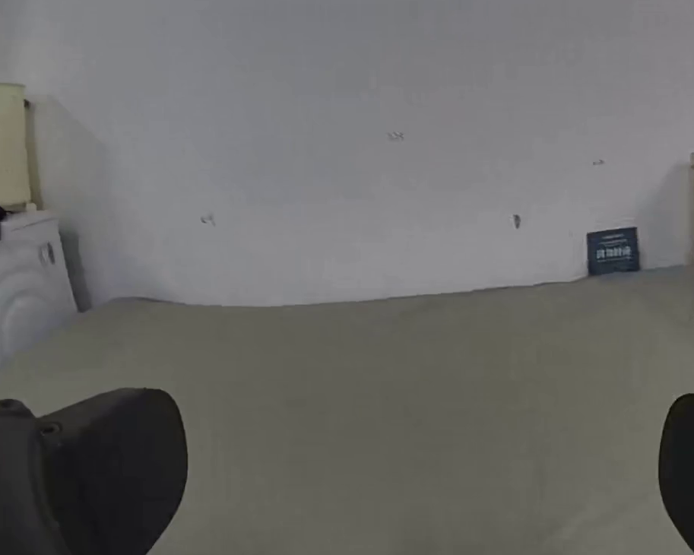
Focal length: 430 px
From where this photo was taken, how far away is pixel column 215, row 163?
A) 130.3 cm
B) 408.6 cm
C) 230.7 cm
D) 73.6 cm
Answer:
A
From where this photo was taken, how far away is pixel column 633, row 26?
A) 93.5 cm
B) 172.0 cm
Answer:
A
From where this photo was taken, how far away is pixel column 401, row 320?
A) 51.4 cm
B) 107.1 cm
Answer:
B
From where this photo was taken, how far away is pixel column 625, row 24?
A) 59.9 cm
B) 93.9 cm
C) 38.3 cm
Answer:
B
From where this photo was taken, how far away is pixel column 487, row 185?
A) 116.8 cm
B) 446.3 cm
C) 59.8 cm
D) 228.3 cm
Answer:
A
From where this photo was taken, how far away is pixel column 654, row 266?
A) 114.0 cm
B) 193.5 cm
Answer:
A
